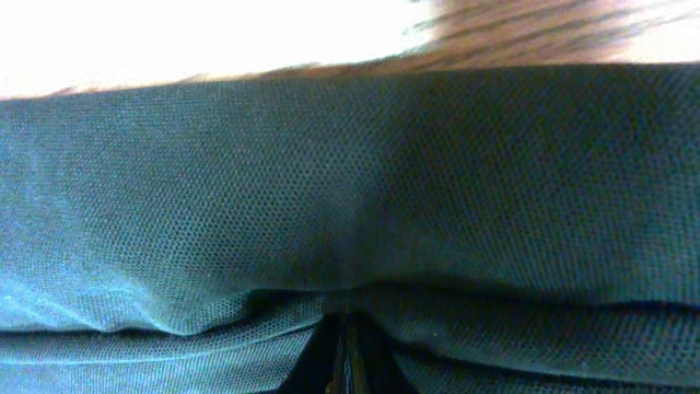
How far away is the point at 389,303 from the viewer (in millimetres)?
88

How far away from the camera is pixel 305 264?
0.09m

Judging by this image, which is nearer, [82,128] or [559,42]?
[559,42]

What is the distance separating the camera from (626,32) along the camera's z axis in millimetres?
63

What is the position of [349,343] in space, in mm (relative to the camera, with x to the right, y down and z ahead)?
(1, 31, 76)

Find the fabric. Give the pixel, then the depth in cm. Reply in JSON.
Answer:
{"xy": [350, 174], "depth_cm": 7.6}

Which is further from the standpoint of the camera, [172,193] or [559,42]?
[172,193]

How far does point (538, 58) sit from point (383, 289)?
2.40 inches

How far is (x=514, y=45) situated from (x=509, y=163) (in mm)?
22

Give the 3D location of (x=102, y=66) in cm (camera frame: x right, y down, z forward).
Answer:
(-6.1, -3.2, 8.8)

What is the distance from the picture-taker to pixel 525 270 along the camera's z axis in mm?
77

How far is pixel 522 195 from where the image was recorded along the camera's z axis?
7.2 centimetres

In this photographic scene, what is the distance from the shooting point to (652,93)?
0.211 feet

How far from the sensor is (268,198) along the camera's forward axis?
0.08 m

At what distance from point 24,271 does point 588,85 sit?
14.8 centimetres

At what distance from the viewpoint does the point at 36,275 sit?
0.10 meters

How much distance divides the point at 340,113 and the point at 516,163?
38 mm
